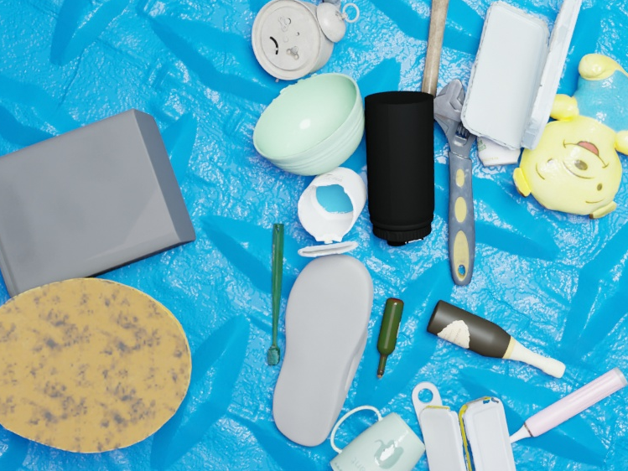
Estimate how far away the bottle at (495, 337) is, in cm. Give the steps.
Edge pixels: (431, 314), (564, 370)
Actual size across the view ≈ 18.9 cm
Size in the image = √((564 - 431)² + (370 - 314)²) = 144 px
Focal length ≈ 770 px
Distance from the camera = focal length · actual size / size in the image = 770 · 18.9 / 144 = 101.1 cm
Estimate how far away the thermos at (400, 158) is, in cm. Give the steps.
Edge pixels: (400, 91), (399, 246)
Actual size across the view ≈ 19.7 cm
Size in the image = √((400 - 399)² + (246 - 91)²) = 155 px
Distance from the camera = focal length · actual size / size in the image = 770 · 19.7 / 155 = 97.9 cm
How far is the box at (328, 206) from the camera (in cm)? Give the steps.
Edge pixels: (338, 167), (338, 254)
Actual size across the view ≈ 10.8 cm
Size in the image = 254 - 167 = 87 px
Distance from the camera = focal length · actual size / size in the image = 770 · 10.8 / 87 = 95.6 cm
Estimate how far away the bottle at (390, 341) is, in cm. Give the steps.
Edge pixels: (396, 298), (379, 377)
Actual size across the view ≈ 10.8 cm
Size in the image = √((396 - 379)² + (377 - 298)²) = 81 px
Distance from the camera = focal length · actual size / size in the image = 770 · 10.8 / 81 = 102.7 cm
